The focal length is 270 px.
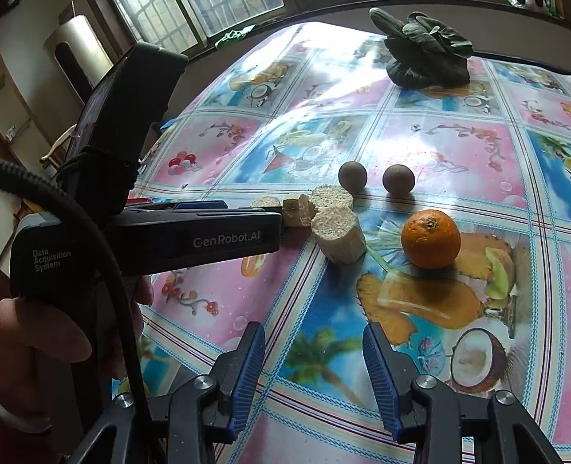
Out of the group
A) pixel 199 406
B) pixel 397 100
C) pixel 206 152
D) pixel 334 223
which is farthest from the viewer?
pixel 206 152

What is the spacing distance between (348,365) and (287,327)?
0.139 feet

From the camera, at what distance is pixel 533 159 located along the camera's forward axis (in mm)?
155

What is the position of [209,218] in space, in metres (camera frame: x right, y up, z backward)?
(-0.030, 0.006, -0.106)

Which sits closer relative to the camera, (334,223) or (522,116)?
(334,223)

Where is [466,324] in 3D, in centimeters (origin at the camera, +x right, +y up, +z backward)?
(9.1, -4.5, -11.1)

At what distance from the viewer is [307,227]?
19.5 centimetres

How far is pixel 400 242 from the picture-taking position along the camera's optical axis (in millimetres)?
158

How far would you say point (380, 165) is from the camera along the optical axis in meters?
0.210

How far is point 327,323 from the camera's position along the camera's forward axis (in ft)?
0.467

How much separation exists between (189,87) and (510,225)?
72.34 inches

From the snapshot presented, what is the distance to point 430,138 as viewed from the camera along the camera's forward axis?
0.703ft

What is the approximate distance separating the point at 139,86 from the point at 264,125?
0.279 m

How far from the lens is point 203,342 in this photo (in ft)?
0.535

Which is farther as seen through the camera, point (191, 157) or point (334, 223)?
point (191, 157)

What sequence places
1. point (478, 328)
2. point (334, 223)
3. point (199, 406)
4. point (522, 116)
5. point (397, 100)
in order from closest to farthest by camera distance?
point (199, 406) → point (478, 328) → point (334, 223) → point (522, 116) → point (397, 100)

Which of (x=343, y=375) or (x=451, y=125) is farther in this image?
(x=451, y=125)

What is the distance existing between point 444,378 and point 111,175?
165mm

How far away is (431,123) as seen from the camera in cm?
23.2

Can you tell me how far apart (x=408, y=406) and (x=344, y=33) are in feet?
1.888

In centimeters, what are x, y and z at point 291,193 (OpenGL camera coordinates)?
(0.5, 3.2, -22.9)

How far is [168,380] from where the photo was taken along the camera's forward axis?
0.152 m

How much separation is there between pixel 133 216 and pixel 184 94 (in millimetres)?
1844
